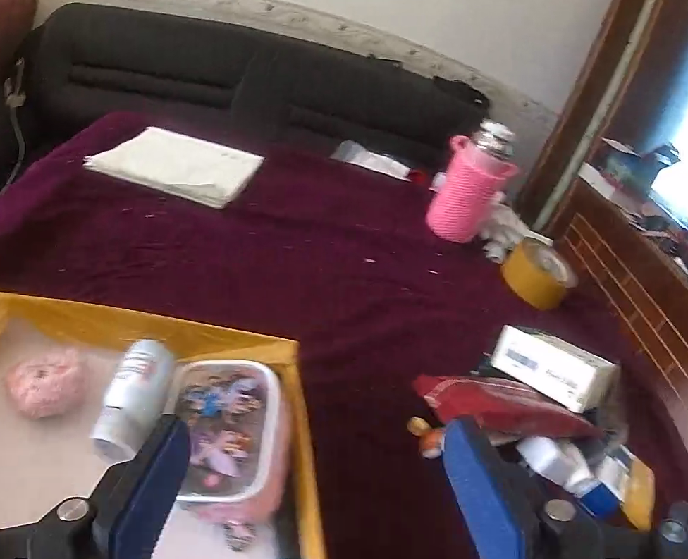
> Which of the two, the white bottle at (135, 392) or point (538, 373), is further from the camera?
point (538, 373)
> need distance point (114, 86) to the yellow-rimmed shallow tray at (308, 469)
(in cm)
approx. 143.1 cm
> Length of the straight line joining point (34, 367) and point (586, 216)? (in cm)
approx. 155.4 cm
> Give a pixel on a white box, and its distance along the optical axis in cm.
(555, 367), 34.1 cm
